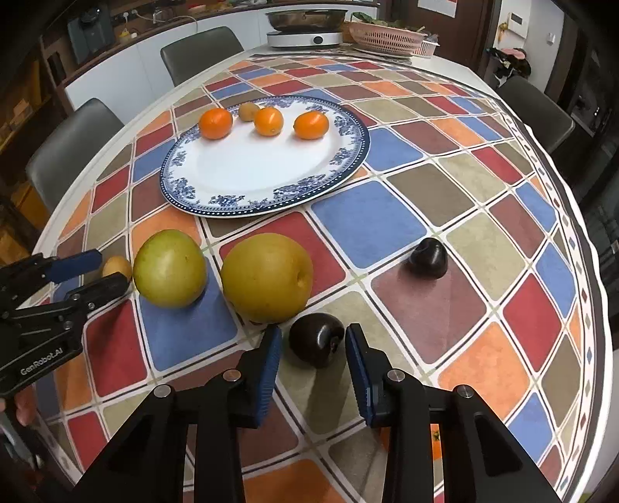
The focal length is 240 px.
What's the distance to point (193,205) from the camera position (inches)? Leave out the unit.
6.7
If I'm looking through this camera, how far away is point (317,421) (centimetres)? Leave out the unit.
11.2
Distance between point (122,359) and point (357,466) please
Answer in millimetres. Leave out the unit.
174
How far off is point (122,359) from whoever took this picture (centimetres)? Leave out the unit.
12.4
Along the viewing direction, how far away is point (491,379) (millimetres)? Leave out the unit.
113
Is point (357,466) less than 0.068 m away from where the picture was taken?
no
